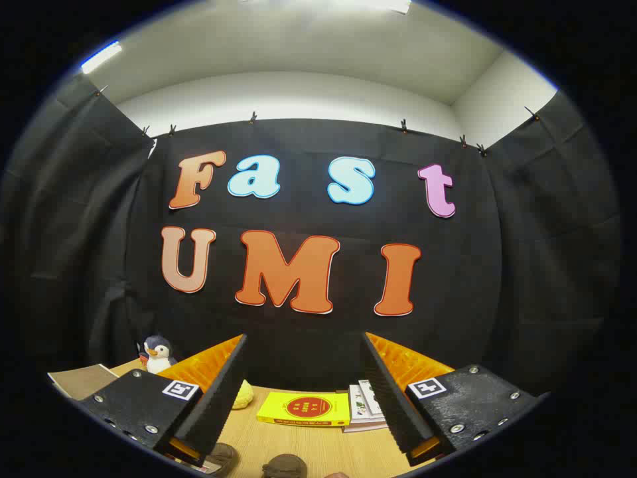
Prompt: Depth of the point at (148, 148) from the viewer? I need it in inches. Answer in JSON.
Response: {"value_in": 34.9}

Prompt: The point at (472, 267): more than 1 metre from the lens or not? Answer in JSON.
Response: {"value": false}

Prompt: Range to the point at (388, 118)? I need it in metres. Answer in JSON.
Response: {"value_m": 1.036}

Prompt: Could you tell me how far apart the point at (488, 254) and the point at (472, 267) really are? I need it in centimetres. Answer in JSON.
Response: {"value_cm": 12.8}

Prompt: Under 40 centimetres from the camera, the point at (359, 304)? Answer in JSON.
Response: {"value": false}

